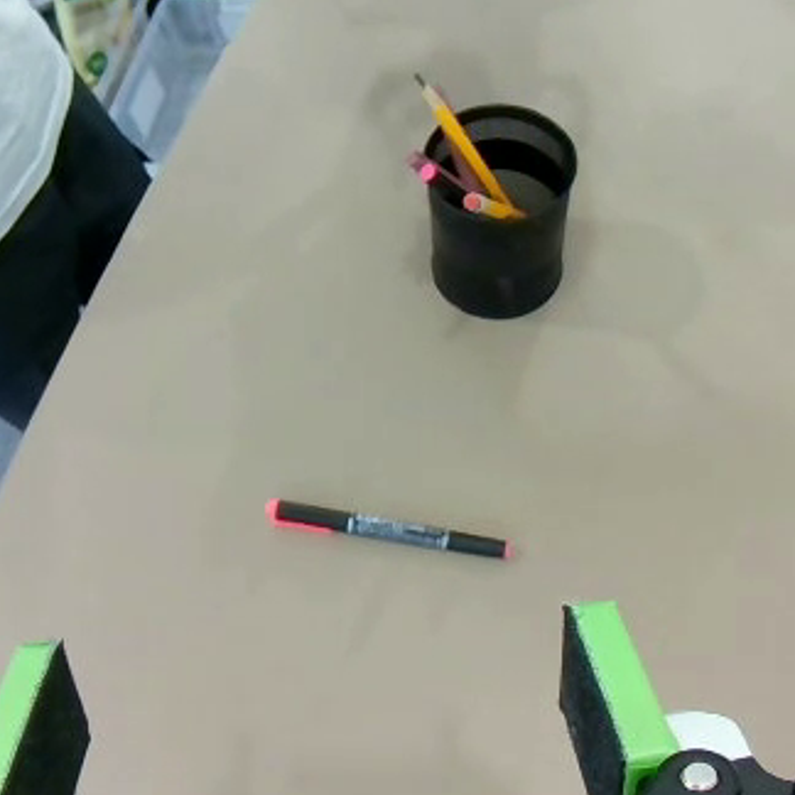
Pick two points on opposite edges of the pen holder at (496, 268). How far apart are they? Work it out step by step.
Actual size ≈ 12.7 cm
Edge pixels: (486, 317), (512, 106)
Apparent size = √((512 - 486)² + (317 - 106)²) = 213 px
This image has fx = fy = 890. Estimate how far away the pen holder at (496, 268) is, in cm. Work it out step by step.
Depth = focal length · actual size / apparent size = 890 · 12.7 / 213 = 53.1 cm
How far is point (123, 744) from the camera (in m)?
0.456
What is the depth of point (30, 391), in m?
0.955
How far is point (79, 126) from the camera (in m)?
0.878
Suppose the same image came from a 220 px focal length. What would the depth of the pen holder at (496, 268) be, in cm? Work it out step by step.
Depth = focal length · actual size / apparent size = 220 · 12.7 / 213 = 13.1 cm
